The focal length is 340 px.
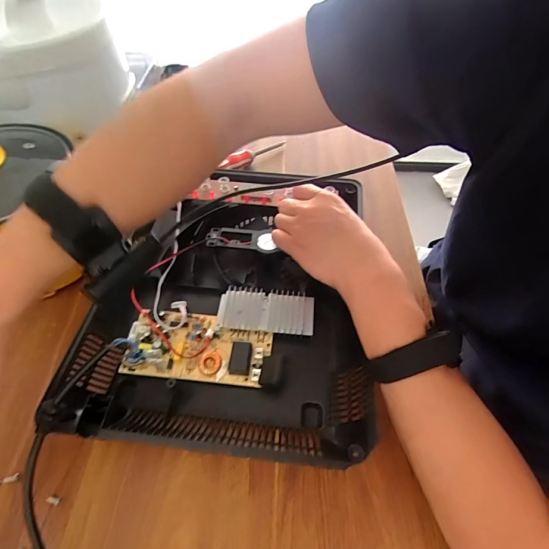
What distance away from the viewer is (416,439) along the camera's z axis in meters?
0.26

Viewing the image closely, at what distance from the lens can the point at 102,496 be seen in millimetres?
288

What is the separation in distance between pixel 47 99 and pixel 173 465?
1.382 feet

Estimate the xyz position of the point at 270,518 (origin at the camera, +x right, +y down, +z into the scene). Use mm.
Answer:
(-4, 203, 283)

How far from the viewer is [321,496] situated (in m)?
0.29

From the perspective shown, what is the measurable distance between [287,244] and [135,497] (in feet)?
0.88

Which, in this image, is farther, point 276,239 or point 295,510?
point 276,239

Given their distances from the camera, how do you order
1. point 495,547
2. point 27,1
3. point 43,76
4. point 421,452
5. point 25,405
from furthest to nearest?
point 27,1 > point 43,76 > point 25,405 > point 421,452 > point 495,547

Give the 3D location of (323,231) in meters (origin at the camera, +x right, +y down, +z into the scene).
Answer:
(0.049, -0.043, 0.336)

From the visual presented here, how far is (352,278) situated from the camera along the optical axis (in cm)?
31.3

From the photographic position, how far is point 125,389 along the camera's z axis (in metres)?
0.34

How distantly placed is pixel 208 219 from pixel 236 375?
19.9cm

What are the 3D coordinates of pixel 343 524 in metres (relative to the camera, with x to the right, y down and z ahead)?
(0.057, 0.205, 0.279)

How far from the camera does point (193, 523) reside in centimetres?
27.9

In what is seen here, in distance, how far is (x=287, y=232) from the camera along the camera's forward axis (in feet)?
1.20

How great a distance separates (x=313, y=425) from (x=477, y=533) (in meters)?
0.14

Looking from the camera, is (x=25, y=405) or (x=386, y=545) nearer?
(x=386, y=545)

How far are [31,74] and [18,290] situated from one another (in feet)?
0.96

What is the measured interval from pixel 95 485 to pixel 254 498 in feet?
0.45

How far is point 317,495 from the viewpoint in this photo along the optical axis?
0.29 m

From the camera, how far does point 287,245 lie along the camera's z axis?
0.36m

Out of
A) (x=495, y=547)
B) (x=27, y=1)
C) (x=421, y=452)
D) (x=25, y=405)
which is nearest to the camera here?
(x=495, y=547)
